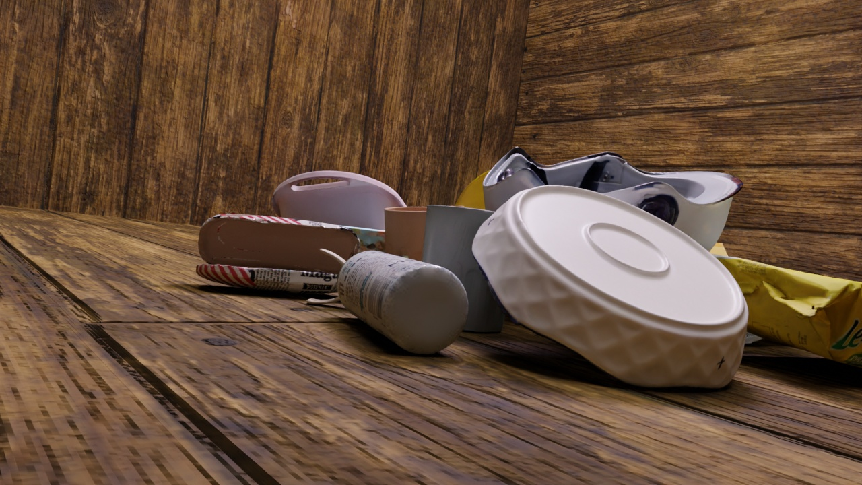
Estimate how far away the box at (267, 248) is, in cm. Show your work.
Edges: (198, 238), (355, 253)
True span: about 15.7 cm
Apparent span = sqrt((355 - 198)^2 + (253 - 238)^2) = 158 px
Focal length: about 620 px
Depth = focal length * true span / apparent span = 620 * 15.7 / 158 = 61.6 cm
